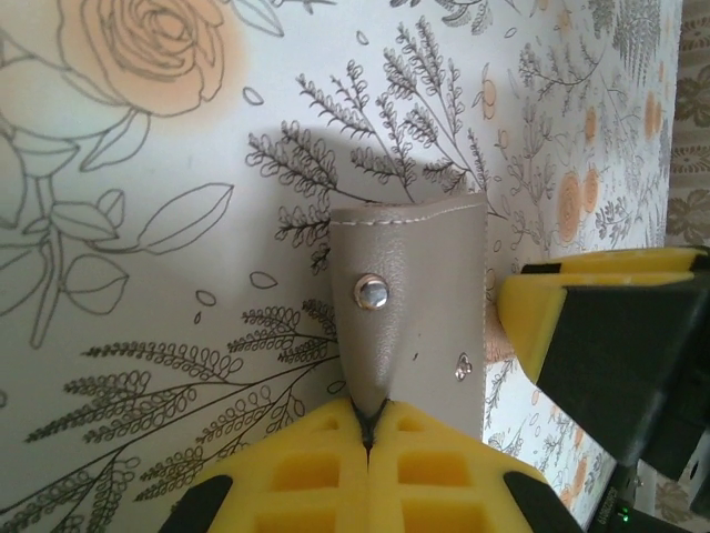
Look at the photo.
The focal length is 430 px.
which is nearer, pixel (344, 428) or the card holder at (416, 300)
Tell me briefly. -> Of pixel (344, 428) and the card holder at (416, 300), the shallower in depth is pixel (344, 428).
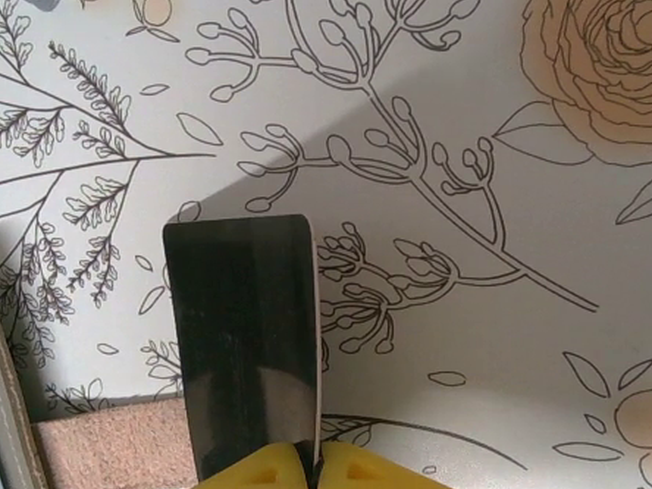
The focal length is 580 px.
which is nearer, pixel (44, 345) or pixel (404, 50)
Tell me briefly. -> Of pixel (44, 345) and pixel (404, 50), the shallower in depth is pixel (404, 50).
